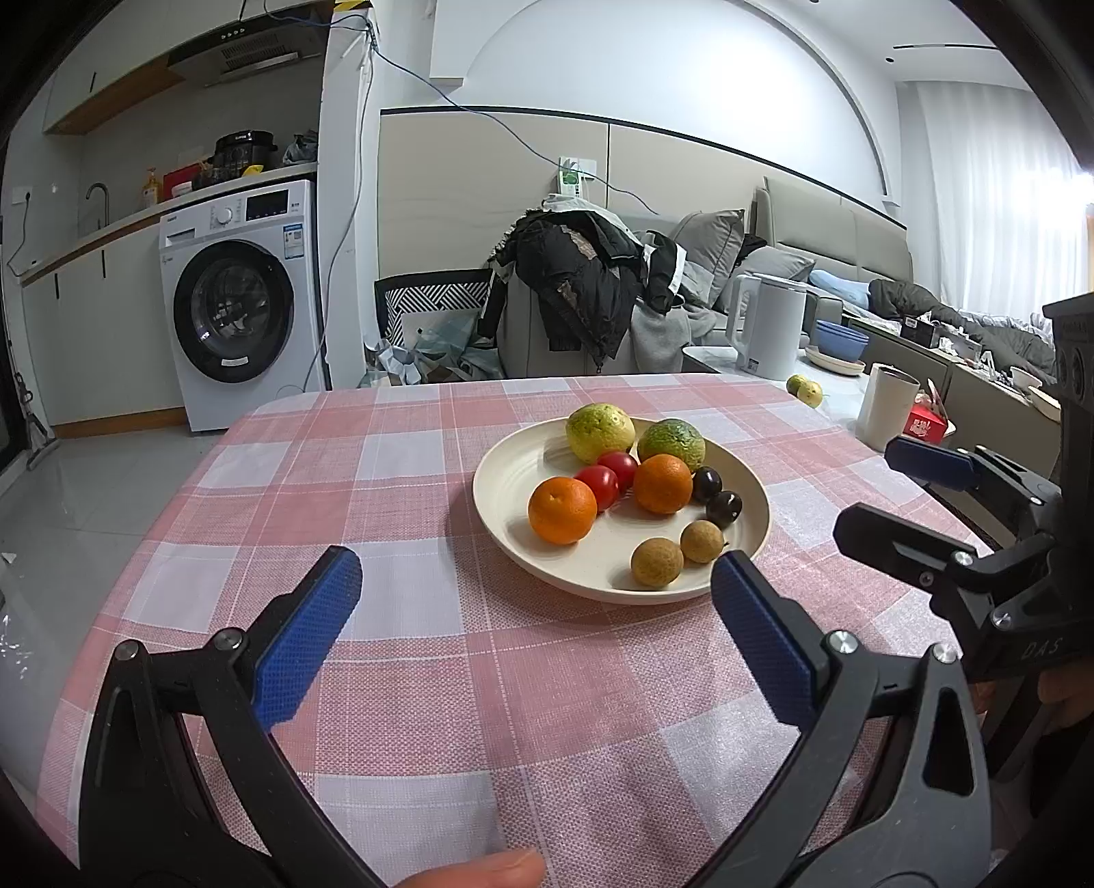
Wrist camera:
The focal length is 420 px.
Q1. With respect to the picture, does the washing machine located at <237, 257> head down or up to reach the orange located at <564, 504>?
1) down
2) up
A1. 1

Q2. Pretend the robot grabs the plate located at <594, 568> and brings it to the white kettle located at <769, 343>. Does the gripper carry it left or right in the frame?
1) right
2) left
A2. 1

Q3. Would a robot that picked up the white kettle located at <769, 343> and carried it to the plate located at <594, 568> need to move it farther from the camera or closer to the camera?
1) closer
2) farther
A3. 1

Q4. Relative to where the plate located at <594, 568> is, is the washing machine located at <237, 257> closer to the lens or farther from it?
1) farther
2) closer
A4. 1

